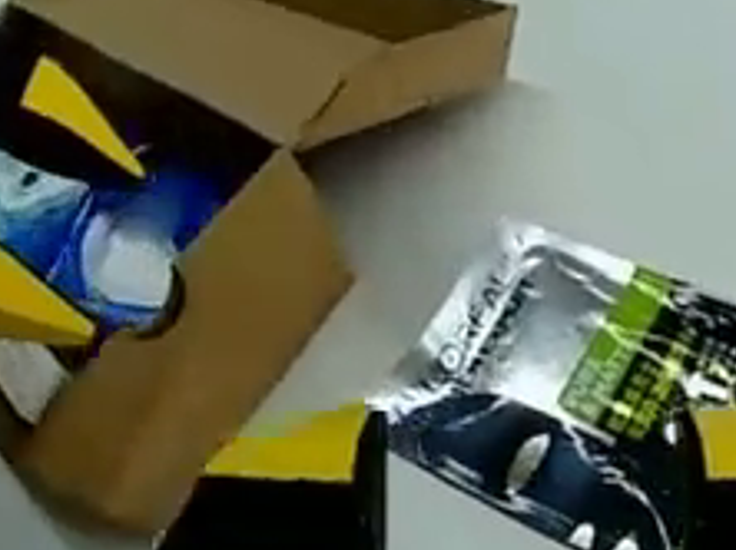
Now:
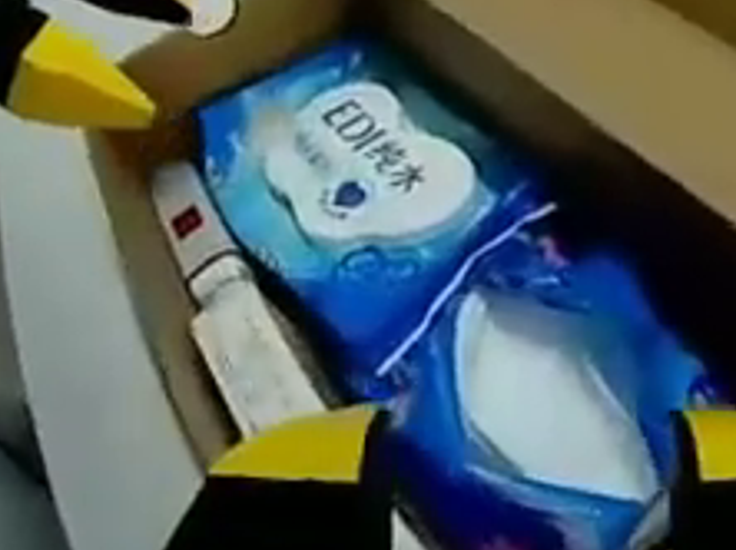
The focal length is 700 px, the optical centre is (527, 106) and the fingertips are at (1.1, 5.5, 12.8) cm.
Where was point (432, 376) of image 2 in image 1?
[68, 269]
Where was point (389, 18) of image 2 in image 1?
[48, 52]
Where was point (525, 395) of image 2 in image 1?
[129, 265]
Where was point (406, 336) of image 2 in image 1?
[59, 253]
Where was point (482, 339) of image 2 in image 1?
[103, 239]
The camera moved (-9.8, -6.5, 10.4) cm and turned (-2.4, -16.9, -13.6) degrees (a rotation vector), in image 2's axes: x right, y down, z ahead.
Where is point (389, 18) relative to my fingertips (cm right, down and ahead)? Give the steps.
In image 1: (48, 52)
Lens distortion: too large to triangulate
Depth ~ 32.5 cm
Right of the camera = (x - centre x) * depth / focal length = (389 - 527) * 32.5 / 700 = -6.4 cm
Down from the camera = (y - centre y) * depth / focal length = (18 - 106) * 32.5 / 700 = -4.1 cm
Offset = (right, down, depth) - fingertips = (-6.4, -4.1, 32.5) - (1.1, 5.5, 12.8) = (-7.5, -9.6, 19.7) cm
Is that point where the fingertips would close? no
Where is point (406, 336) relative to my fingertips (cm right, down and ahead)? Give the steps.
In image 1: (59, 253)
Lens distortion: noticeable, but triangulation still works here
Corrected for the turn = (59, 253) rotated by (2.4, 16.9, 13.6) degrees = (300, 129)
Parallax in y = 129 - 336 = -207 px
Pixels from centre = 129 - 106 = 23 px
Depth = (focal length * move down - pixels from centre * move ahead) / parallax = (700 * (-6.5) - 23 * 10.4) / (-207) = (-4550 - 239.2) / (-207) = -4789.2 / (-207) = 23.1 cm
Right of the camera ~ -4.2 cm
Down from the camera ~ 8.0 cm
Offset = (right, down, depth) - fingertips = (-4.2, 8.0, 23.1) - (1.1, 5.5, 12.8) = (-5.3, 2.5, 10.3) cm
Is that point where the fingertips would close? no
